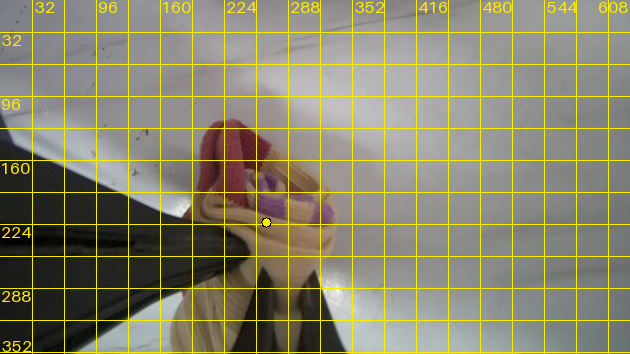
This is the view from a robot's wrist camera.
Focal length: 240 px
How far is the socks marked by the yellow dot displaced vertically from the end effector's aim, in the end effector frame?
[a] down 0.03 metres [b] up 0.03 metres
[b]
